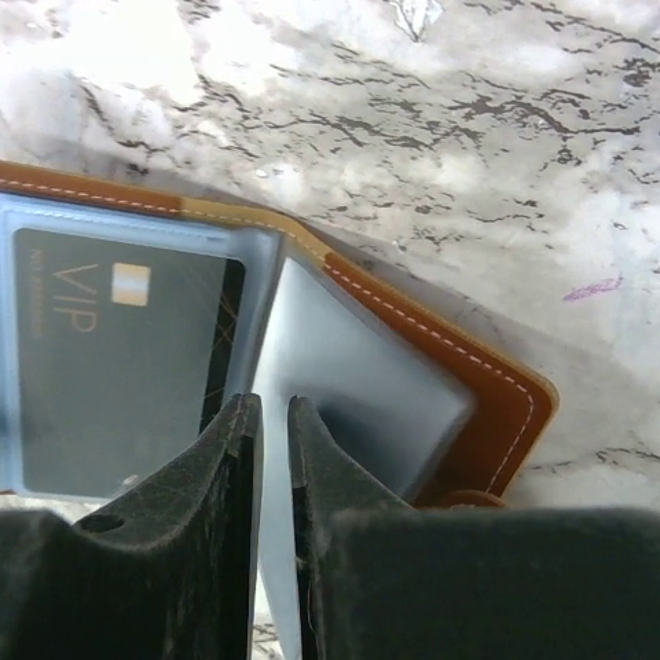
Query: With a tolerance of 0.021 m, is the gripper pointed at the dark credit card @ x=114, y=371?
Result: No.
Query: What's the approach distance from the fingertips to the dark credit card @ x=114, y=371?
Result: 0.011 m.
